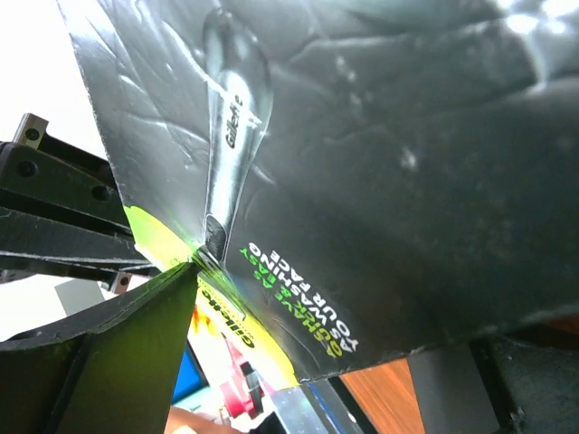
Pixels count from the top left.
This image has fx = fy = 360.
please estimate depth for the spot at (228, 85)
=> about 7.1 centimeters
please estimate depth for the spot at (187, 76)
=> about 7.8 centimeters
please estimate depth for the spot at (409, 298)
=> about 7.0 centimeters
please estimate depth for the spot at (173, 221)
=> about 13.3 centimeters
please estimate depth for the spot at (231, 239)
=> about 10.7 centimeters
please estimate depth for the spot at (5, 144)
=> about 16.8 centimeters
